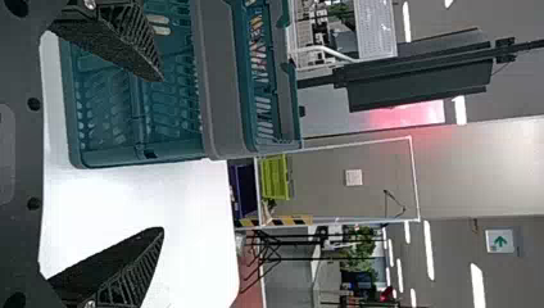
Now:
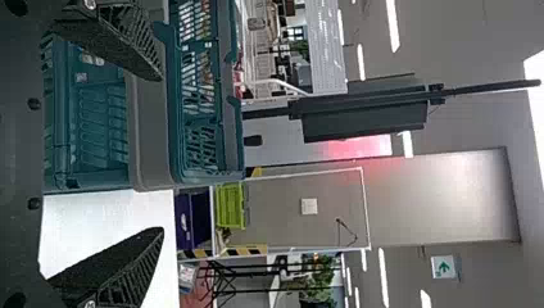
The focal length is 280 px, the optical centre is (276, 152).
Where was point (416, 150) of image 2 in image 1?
[470, 117]
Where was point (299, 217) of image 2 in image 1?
[344, 189]
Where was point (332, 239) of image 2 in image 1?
[379, 210]
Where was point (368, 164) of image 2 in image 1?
[417, 133]
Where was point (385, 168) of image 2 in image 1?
[435, 137]
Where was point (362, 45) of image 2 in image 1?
[408, 3]
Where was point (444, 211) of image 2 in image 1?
[505, 182]
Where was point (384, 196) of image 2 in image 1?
[435, 167]
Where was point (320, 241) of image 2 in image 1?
[365, 213]
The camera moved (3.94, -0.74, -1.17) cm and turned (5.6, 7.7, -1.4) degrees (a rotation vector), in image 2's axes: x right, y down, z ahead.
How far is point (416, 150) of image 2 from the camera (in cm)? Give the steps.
Same point in image 1: (470, 117)
Lens distortion: small
With the camera's turn undone = (470, 117) rotated by (-5.6, -7.7, 1.4) degrees = (418, 150)
Shift in x = 418 - 416 = 2 px, too small to triangulate
Depth ~ 379.1 cm
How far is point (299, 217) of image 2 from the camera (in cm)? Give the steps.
Same point in image 1: (344, 189)
Lens distortion: small
With the camera's turn undone = (344, 189) rotated by (-5.6, -7.7, 1.4) degrees = (305, 217)
Shift in x = 305 - 299 = 6 px, too small to triangulate
Depth ~ 226.8 cm
